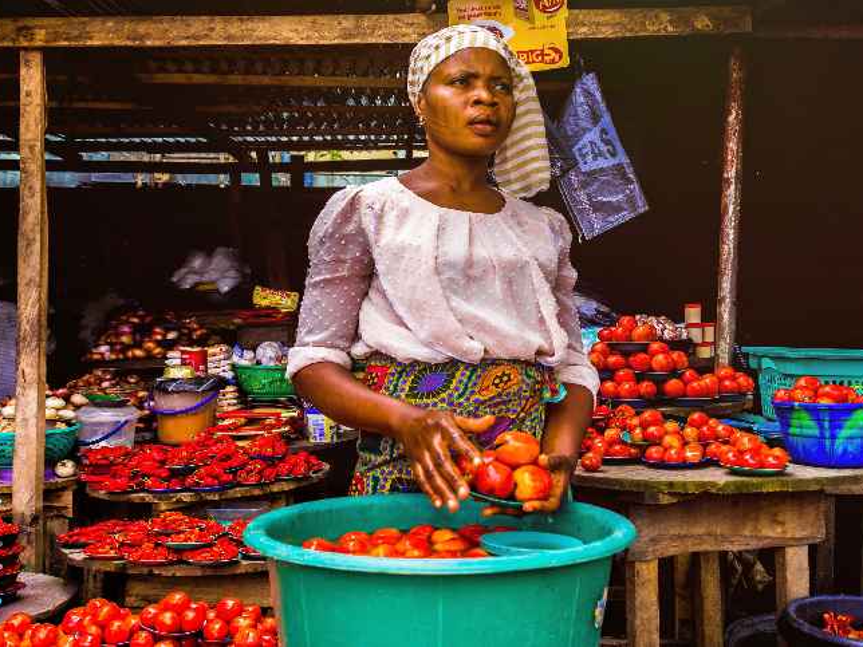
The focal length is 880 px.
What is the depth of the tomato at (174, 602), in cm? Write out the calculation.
Endpoints: (160, 605), (191, 598)
True size ≈ 11.6 cm
Size in pixels = sqrt((191 - 160)^2 + (605 - 598)^2) = 32 px
Distance = focal length * true size / size in pixels = 880 * 11.6 / 32 = 319.0 cm
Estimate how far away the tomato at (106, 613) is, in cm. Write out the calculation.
Endpoints: (96, 621), (119, 606)
True size ≈ 10.1 cm
Size in pixels = sqrt((119 - 96)^2 + (621 - 606)^2) = 27 px
Distance = focal length * true size / size in pixels = 880 * 10.1 / 27 = 329.2 cm
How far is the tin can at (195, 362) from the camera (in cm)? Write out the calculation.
Endpoints: (197, 347), (197, 376)
True size ≈ 21.3 cm
Size in pixels = 376 - 347 = 29 px
Distance = focal length * true size / size in pixels = 880 * 21.3 / 29 = 646.3 cm
